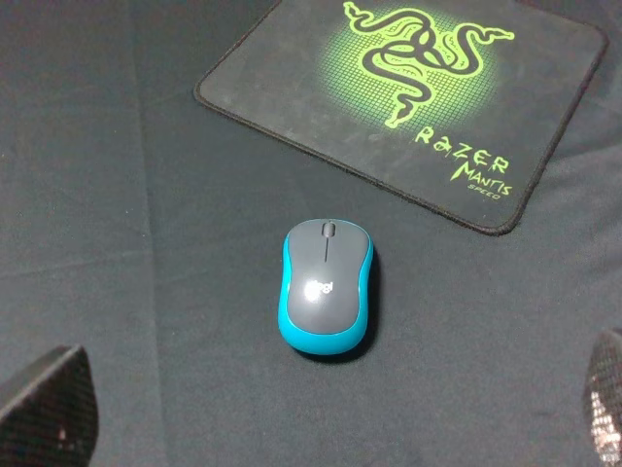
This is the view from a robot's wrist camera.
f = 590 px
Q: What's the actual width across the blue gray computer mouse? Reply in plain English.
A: I'd estimate 5.0 centimetres.
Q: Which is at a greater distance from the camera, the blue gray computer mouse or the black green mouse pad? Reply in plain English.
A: I think the black green mouse pad.
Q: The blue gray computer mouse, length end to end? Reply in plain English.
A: About 8.6 centimetres.
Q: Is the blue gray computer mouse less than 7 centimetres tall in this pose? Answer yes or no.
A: yes
